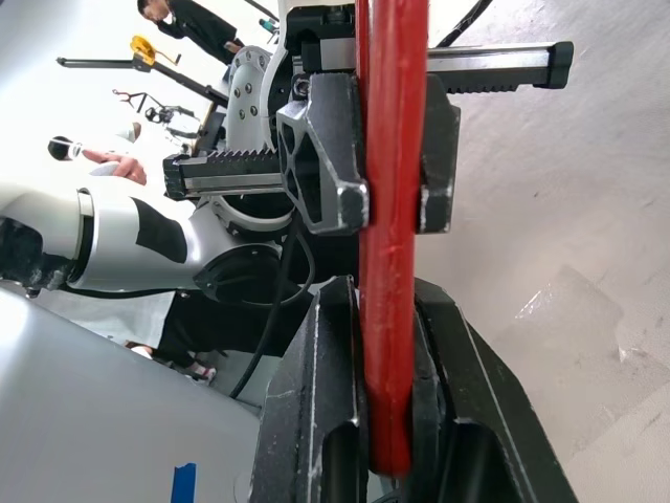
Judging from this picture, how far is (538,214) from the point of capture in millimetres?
191

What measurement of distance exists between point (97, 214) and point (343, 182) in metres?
0.23

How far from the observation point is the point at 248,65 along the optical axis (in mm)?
215

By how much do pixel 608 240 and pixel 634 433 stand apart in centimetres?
7.0

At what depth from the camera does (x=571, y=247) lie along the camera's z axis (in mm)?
171

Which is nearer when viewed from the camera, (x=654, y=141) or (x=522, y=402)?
(x=522, y=402)

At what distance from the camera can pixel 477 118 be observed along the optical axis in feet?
0.83

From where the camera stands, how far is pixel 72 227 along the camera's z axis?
241 millimetres

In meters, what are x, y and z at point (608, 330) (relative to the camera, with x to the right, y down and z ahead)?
(0.101, 0.029, 0.147)

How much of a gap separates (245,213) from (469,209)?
0.14 m

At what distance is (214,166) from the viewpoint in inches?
5.28

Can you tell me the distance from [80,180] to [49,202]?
34 millimetres

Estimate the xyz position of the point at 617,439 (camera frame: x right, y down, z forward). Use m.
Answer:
(0.093, 0.061, 0.133)

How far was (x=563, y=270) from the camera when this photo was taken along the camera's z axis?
17.0 centimetres

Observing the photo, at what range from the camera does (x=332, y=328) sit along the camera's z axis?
0.233 ft

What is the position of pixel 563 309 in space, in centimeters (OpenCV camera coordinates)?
(9.4, 2.4, 16.4)

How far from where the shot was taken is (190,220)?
28.0 cm

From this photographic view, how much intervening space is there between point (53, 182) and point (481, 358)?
266mm

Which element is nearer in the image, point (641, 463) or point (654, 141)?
point (641, 463)

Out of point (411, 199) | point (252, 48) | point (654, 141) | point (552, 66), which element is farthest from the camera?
point (252, 48)

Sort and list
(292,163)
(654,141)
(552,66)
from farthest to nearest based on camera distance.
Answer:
1. (654,141)
2. (552,66)
3. (292,163)

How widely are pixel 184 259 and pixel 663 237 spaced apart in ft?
0.83

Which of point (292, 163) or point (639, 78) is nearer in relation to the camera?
point (292, 163)
